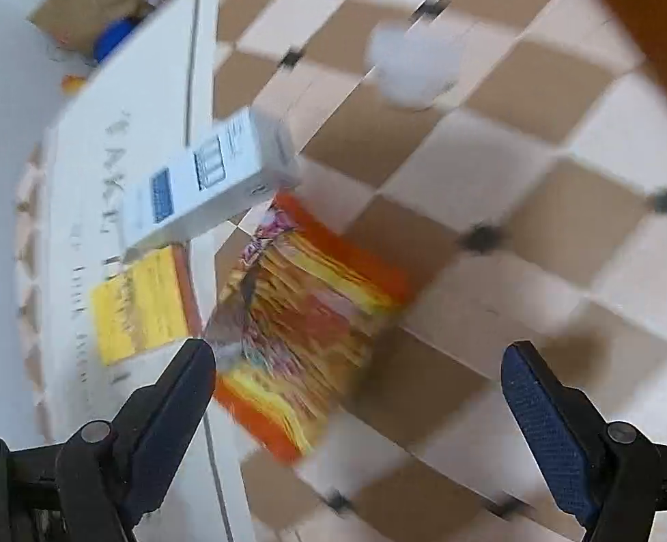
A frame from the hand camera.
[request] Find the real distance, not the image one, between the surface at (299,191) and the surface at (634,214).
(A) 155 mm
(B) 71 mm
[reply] A
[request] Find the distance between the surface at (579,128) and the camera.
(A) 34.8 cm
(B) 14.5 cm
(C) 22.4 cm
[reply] B
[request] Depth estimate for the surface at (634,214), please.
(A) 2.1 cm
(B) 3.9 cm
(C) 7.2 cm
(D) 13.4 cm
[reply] D
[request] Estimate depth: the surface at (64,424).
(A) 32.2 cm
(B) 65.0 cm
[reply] A
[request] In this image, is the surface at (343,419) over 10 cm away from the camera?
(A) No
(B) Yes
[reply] B
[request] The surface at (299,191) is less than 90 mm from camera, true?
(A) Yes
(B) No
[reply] B
